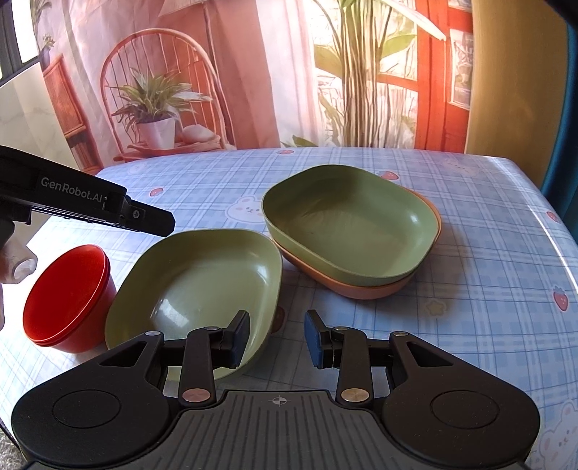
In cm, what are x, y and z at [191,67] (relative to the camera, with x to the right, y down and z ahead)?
(-18.6, -40.5, 46.9)

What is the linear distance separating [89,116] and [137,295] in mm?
803

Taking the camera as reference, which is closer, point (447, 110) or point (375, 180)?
point (375, 180)

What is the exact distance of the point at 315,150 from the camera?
0.44 metres

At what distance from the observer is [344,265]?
0.24 meters

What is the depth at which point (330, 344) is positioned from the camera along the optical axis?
0.310ft

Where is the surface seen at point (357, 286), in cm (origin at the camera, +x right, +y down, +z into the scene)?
(5.7, 2.3, 18.4)

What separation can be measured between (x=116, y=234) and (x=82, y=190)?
10.97 inches

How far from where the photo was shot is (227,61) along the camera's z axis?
446 mm

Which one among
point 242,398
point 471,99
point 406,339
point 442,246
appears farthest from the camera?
point 471,99

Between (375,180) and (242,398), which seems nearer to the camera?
(242,398)

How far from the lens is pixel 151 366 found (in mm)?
68

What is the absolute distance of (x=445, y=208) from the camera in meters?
0.28

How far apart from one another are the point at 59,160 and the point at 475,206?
138.7 cm

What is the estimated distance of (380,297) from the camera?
0.643 feet

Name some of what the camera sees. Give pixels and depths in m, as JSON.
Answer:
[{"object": "light green plate", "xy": [202, 278], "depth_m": 0.247}, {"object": "darker green plate", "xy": [350, 231], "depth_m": 0.264}, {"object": "orange plate", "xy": [365, 289], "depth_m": 0.185}]

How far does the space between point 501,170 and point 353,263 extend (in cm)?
36.0

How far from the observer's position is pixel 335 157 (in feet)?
1.33
